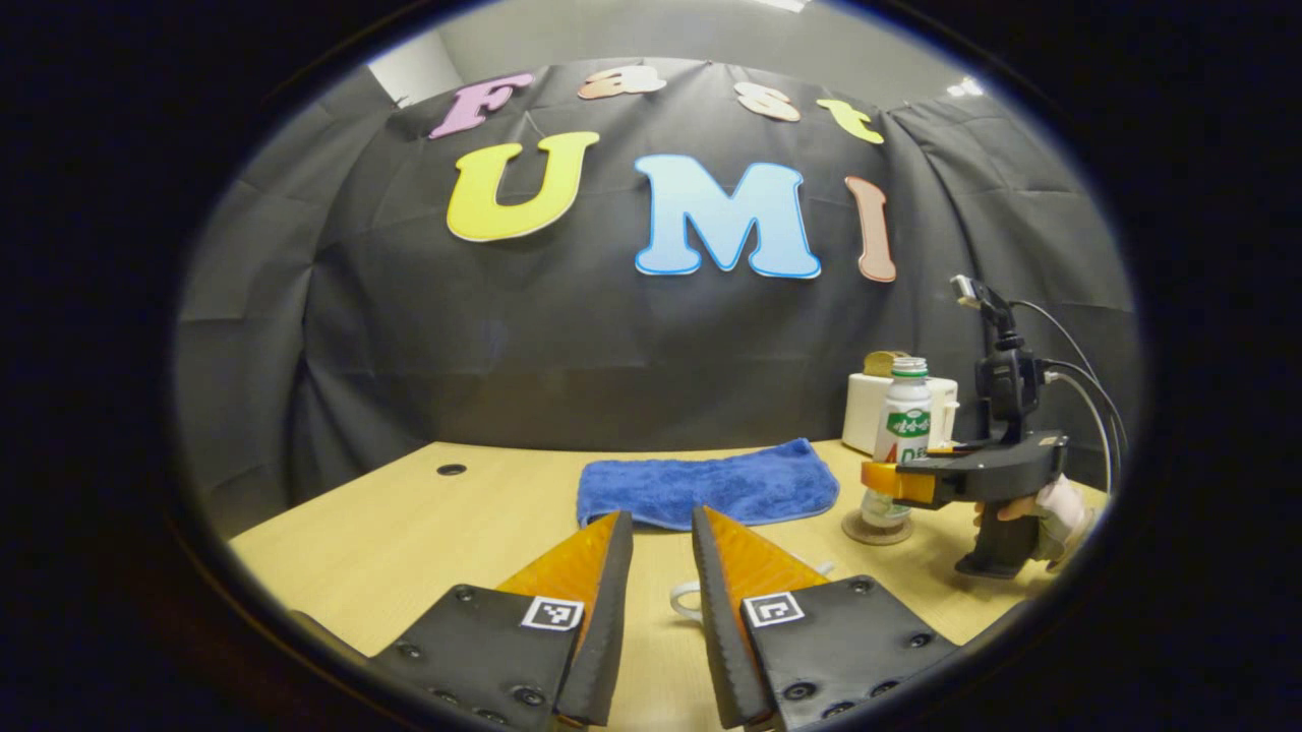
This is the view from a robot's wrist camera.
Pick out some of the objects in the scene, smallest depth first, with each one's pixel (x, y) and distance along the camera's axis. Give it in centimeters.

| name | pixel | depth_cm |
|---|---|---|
| round wooden coaster | [853, 525] | 30.4 |
| blue towel | [788, 480] | 41.6 |
| yellow letter | [474, 212] | 56.7 |
| white toaster | [867, 393] | 56.7 |
| blue letter | [765, 198] | 61.9 |
| orange letter | [876, 263] | 64.4 |

